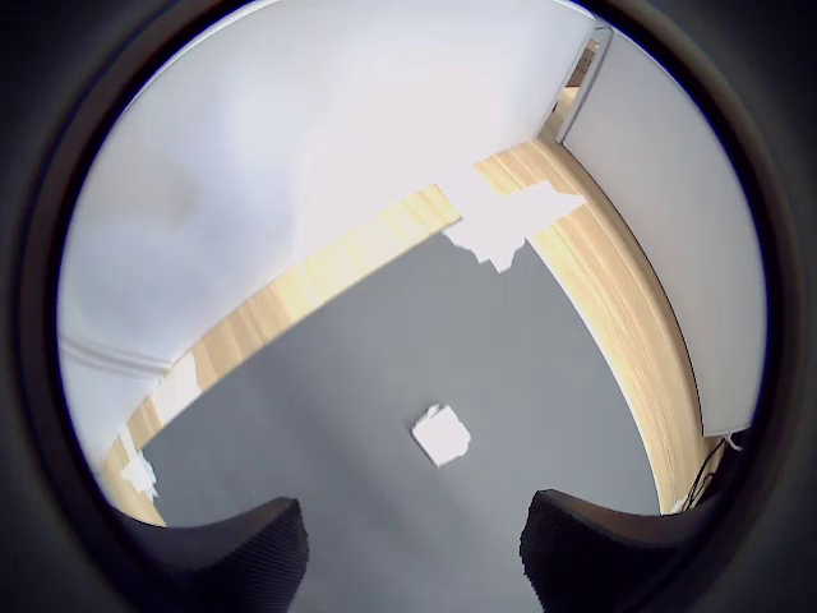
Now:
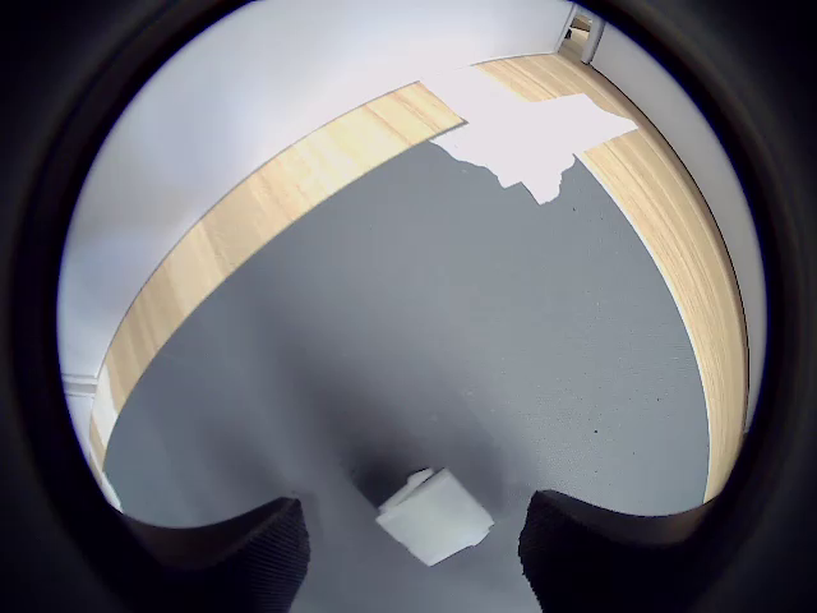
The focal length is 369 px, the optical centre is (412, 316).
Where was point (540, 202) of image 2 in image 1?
[499, 272]
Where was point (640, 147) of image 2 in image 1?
[582, 220]
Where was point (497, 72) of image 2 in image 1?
[486, 170]
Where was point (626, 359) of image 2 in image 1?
[545, 356]
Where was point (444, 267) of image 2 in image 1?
[445, 305]
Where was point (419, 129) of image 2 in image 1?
[435, 220]
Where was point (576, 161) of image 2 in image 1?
[525, 242]
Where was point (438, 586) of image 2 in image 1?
[439, 493]
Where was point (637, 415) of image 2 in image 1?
[556, 390]
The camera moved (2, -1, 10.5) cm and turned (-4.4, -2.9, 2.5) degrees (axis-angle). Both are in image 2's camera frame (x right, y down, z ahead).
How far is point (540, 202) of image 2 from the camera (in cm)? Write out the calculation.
Match in image 1: (499, 272)
Lens distortion: too large to triangulate
Depth ≈ 10.9 cm
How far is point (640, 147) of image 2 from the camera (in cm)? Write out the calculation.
Match in image 1: (582, 220)
Lens distortion: too large to triangulate
Depth ≈ 11.6 cm
